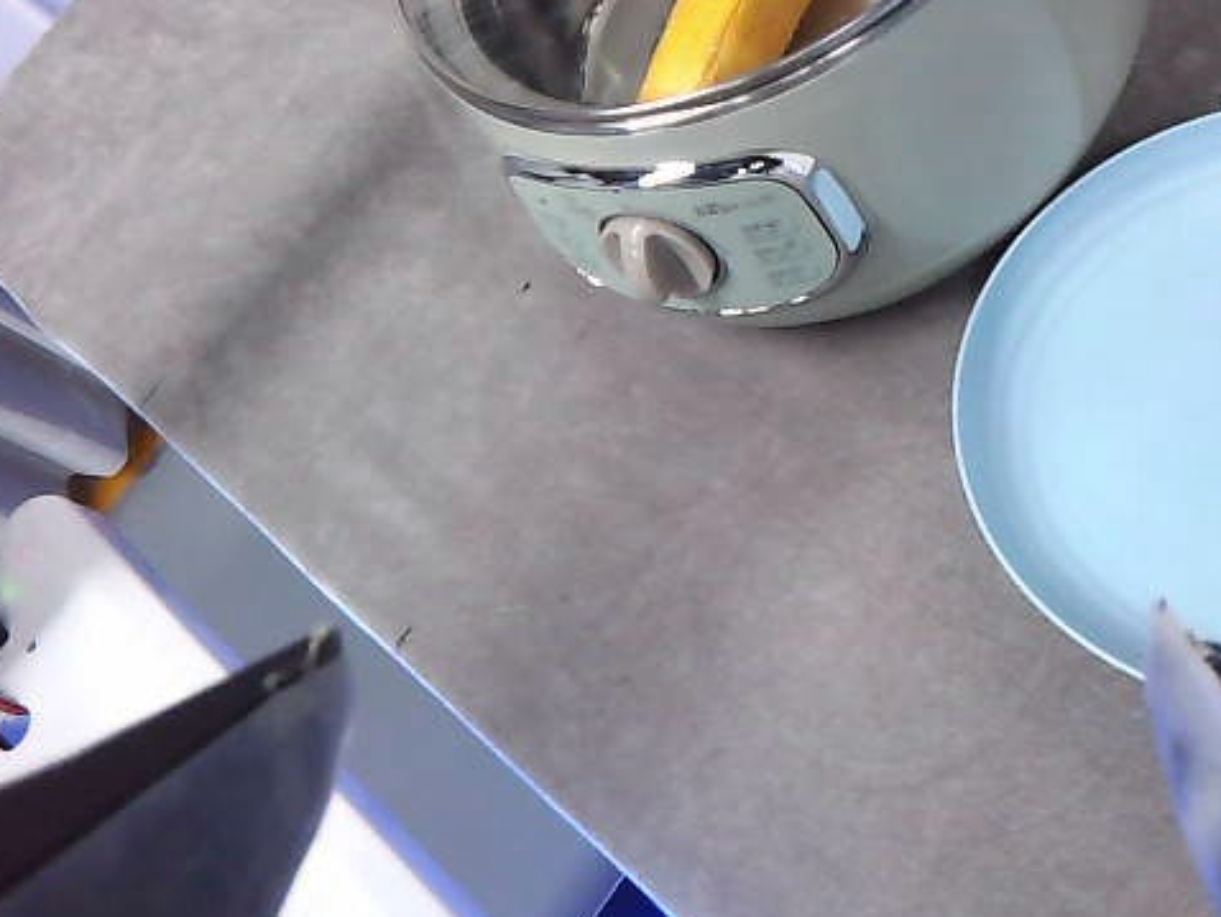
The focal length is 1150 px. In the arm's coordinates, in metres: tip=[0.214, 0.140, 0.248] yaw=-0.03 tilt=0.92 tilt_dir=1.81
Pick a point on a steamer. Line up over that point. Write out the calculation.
Steamer: pixel (946, 136)
Spot straight below the gripper: (1027, 911)
Offset right in the picture ≈ 0.010 m, ignoring height (the point only appears left of the landing spot because of the viewpoint)
Offset up in the picture ≈ 0.206 m
Picture right, in the arm's axes = (cos(yaw), sin(yaw)) = (cos(-0.03), sin(-0.03)) = (1.000, -0.030)
Picture up, in the arm's axes = (-sin(yaw), cos(yaw)) = (0.030, 1.000)
Move = offset right × picture right + offset up × picture up = 0.010 × (1.000, -0.030) + 0.206 × (0.030, 1.000) = (0.016, 0.206) m
New position = tip + move = (0.214, 0.140) + (0.016, 0.206) = (0.230, 0.346) m
Length of the move = √(0.016² + 0.206²) = 0.207 m
Lined up to begin with (within 0.02 m)? 0.207 ≥ 0.02, so no
